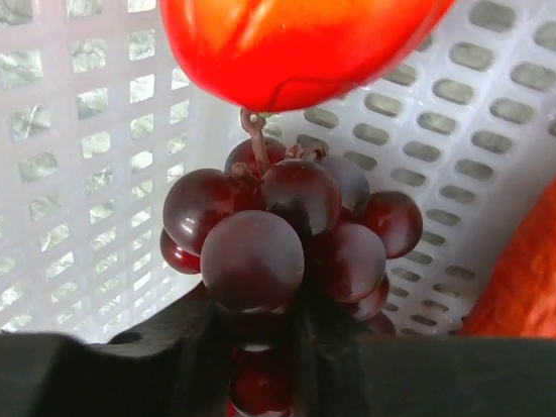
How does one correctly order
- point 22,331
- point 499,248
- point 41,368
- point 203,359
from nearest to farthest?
point 41,368, point 203,359, point 22,331, point 499,248

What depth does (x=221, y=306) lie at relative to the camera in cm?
8.9

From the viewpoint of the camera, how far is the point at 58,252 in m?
0.099

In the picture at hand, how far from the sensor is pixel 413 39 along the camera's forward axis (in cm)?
6.7

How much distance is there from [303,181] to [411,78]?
43 millimetres

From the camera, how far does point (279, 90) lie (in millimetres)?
70

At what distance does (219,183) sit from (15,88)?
4.7 centimetres

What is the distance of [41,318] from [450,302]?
13.5 centimetres

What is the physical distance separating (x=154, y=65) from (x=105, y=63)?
1.4cm

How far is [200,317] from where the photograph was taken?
0.087 meters

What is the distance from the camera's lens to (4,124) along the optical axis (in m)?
0.071

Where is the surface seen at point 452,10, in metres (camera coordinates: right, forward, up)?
(0.042, 0.096, 0.048)

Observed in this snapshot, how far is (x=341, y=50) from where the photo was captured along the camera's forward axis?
6.6 cm

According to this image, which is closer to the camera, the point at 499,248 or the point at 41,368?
the point at 41,368

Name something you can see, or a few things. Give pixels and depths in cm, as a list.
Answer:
- orange-red tomato (300,27): 6.1 cm
- carrot (542,269): 9.9 cm
- purple grapes (280,229): 8.8 cm

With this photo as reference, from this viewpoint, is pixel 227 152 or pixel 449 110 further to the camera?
pixel 227 152

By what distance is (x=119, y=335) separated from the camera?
0.245 ft

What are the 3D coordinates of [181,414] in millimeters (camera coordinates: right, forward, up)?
(-16, 62, -33)
